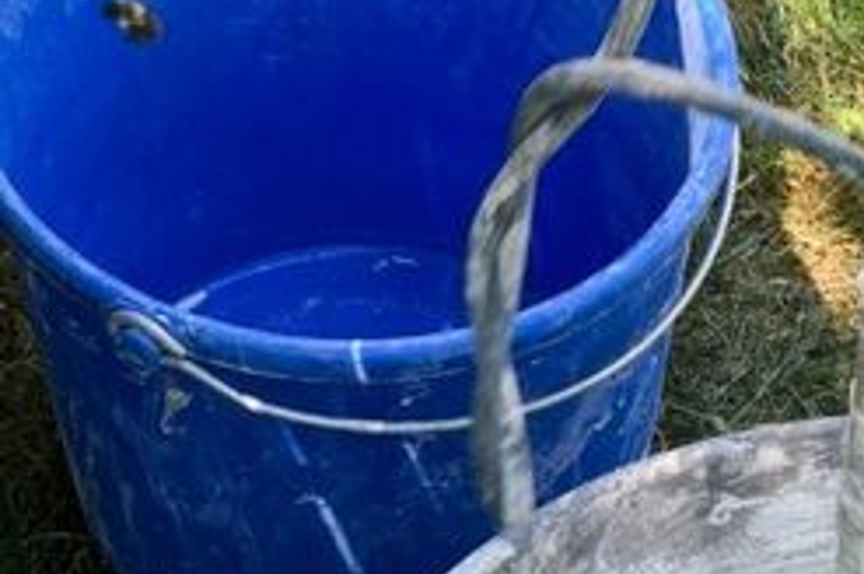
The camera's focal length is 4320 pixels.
how far away is the blue bucket wire handle at <183, 362> from the camera in this shot
Answer in m. Estimated at 1.31m.
